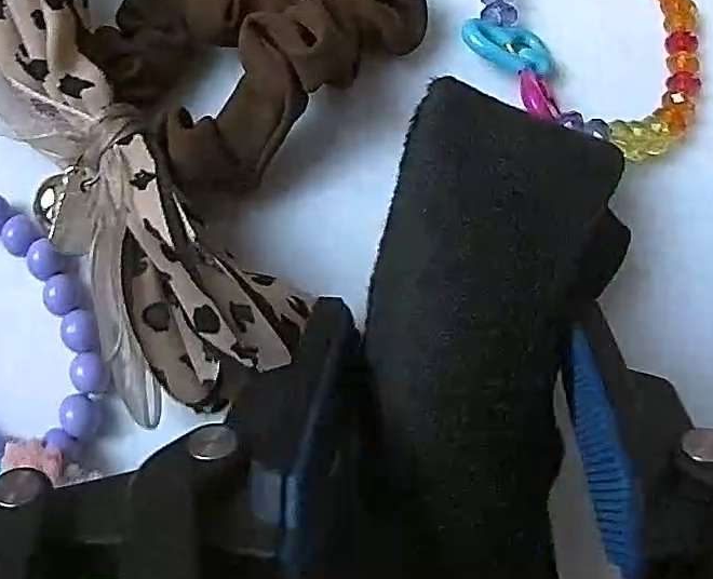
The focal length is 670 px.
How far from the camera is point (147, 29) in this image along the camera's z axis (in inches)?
5.39

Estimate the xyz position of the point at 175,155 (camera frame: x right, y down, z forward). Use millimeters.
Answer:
(-37, -26, 130)

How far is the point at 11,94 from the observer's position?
0.134 meters

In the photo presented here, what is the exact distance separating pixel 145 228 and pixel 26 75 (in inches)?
1.89

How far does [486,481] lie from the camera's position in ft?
0.369

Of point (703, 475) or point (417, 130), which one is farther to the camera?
point (417, 130)

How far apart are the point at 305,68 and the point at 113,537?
0.318 ft

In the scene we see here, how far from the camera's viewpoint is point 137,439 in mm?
139

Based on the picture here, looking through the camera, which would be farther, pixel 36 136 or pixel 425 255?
pixel 36 136

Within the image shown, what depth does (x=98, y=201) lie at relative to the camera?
5.17 inches

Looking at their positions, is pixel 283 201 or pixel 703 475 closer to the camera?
pixel 703 475

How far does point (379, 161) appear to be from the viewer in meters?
0.150

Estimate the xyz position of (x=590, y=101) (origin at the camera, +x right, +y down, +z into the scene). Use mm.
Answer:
(58, -46, 153)

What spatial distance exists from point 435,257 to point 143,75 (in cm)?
7.5

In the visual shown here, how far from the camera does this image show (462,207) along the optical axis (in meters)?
0.116

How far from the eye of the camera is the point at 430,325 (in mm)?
114

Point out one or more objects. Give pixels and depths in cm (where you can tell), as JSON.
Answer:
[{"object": "brown scrunchie", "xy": [290, 28], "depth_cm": 13.2}, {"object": "leopard-print bow", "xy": [52, 19], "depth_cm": 11.9}, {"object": "rainbow bracelet", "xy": [667, 19]}]
